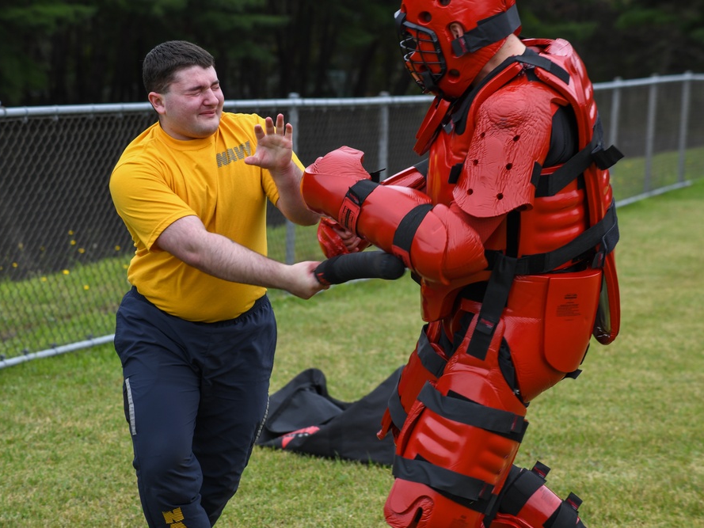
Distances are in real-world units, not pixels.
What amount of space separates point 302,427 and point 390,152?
35.1 feet

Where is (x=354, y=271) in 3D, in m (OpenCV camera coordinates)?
(0.01, 0.02, 5.25)

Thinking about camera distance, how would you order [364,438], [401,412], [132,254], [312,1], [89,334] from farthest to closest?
1. [312,1]
2. [132,254]
3. [89,334]
4. [364,438]
5. [401,412]

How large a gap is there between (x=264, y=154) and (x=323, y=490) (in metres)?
3.00

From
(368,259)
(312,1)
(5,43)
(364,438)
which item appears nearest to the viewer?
(368,259)

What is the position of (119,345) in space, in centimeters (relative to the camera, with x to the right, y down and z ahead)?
(-88, 31, 666)

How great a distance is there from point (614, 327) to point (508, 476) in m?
0.68

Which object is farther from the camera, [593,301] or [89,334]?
[89,334]

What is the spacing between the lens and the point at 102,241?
53.7 feet

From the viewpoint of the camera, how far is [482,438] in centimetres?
542

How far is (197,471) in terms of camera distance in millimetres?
6233

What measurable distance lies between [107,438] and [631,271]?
9.67 meters

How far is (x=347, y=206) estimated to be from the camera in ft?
17.8

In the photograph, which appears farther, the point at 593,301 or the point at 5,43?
the point at 5,43

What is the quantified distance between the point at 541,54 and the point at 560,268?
69 cm

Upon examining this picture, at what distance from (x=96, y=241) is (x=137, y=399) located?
10.4 metres

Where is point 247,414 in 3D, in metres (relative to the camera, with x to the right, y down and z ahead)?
(-0.41, 0.59, 6.85)

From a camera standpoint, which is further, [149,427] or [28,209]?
[28,209]

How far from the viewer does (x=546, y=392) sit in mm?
11409

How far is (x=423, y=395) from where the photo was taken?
18.6 feet

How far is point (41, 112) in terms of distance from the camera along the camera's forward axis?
1126 centimetres

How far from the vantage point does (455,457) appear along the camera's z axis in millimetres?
5368

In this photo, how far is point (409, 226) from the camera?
5082mm
